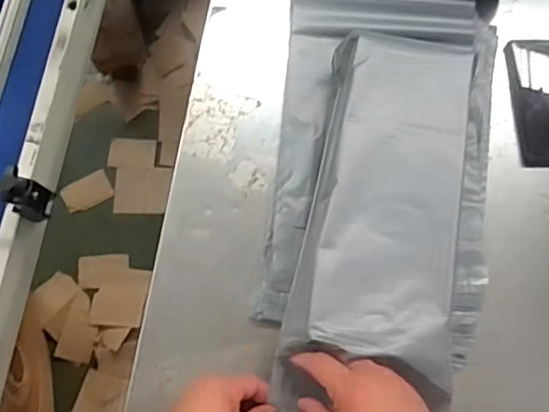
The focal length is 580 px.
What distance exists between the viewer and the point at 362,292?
1.815 ft

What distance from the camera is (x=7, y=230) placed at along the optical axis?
82.0 centimetres

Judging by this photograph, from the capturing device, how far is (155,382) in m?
0.618

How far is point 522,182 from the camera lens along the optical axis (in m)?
0.708

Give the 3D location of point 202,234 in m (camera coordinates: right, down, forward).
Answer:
(-0.083, 0.033, 0.662)

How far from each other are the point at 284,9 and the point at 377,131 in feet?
0.864

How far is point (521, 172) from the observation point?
0.710m

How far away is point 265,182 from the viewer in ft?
2.245

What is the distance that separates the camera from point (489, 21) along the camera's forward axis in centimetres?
77.5

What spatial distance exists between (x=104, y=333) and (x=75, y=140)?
51.4cm

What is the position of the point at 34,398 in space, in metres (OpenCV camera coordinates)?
(-0.518, 0.414, 1.235)

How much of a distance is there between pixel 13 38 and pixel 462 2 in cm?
61.8

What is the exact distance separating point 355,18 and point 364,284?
0.369m

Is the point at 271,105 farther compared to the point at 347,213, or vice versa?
the point at 271,105

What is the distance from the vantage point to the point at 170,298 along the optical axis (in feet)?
2.102

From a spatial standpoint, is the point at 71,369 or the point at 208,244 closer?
the point at 208,244

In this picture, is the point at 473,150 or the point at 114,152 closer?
the point at 473,150

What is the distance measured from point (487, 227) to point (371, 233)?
0.193 meters

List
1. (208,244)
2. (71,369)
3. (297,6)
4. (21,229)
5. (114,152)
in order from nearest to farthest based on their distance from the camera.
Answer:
(208,244) < (297,6) < (21,229) < (71,369) < (114,152)

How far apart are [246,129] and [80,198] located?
3.039 feet

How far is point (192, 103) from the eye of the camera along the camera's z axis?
2.341 feet

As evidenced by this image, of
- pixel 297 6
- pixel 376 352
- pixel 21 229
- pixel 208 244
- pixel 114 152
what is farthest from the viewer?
pixel 114 152

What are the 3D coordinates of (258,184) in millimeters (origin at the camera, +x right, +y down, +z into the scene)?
(-19, -25, 684)
